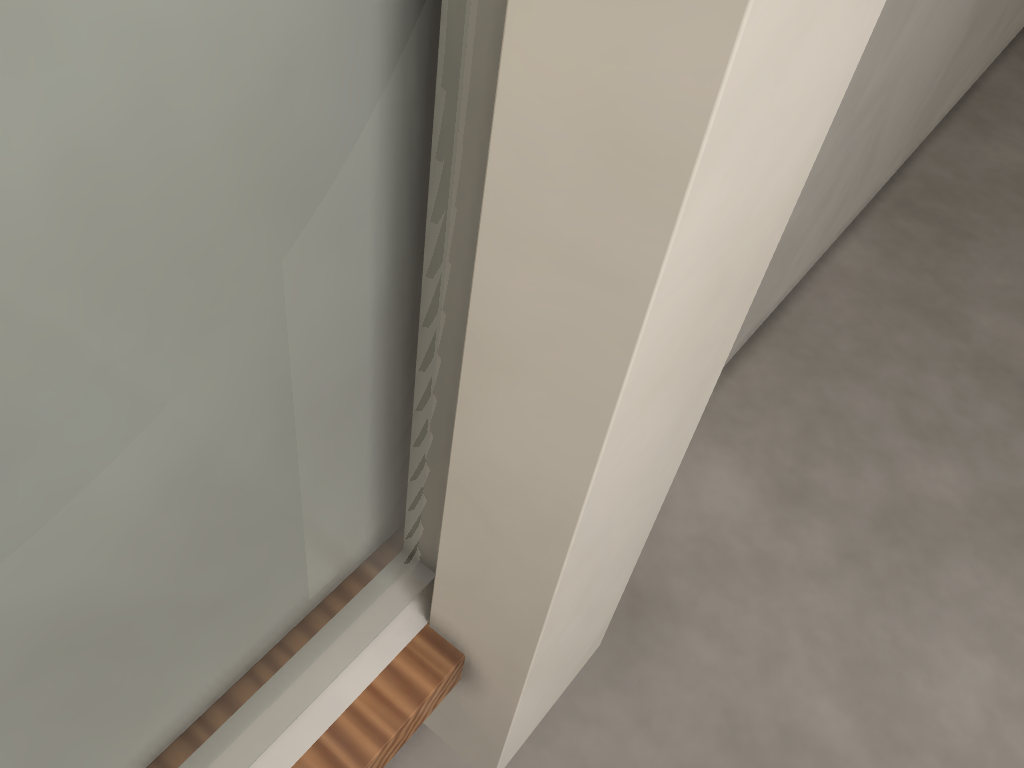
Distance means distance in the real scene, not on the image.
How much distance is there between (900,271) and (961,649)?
111.6 centimetres

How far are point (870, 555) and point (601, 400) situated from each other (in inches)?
61.12

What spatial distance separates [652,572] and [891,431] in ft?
2.391

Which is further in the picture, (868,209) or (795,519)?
(868,209)

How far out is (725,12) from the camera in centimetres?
39.0

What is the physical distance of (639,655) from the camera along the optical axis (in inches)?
67.97

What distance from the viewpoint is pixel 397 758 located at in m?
1.554

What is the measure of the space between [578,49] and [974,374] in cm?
218.8

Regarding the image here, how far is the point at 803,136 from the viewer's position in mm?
586

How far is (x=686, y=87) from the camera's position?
421mm

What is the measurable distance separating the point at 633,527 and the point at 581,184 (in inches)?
19.18

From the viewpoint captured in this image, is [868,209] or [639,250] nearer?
[639,250]

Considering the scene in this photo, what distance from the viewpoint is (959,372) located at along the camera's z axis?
7.621 feet

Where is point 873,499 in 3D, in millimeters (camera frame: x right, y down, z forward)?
(782, 250, 2031)

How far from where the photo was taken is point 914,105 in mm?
2430

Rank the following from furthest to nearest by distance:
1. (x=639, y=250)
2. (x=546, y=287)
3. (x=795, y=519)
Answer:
(x=795, y=519), (x=546, y=287), (x=639, y=250)

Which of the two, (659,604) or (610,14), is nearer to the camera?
(610,14)

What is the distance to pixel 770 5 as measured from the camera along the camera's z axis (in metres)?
0.401

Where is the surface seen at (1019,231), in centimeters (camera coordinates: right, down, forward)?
(148.2, -44.5, 274.2)

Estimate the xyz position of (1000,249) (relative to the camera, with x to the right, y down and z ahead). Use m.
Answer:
(1.391, -0.383, 2.674)

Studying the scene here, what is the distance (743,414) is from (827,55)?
167.6cm

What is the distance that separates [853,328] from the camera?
2379 millimetres

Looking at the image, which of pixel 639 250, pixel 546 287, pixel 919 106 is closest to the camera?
pixel 639 250
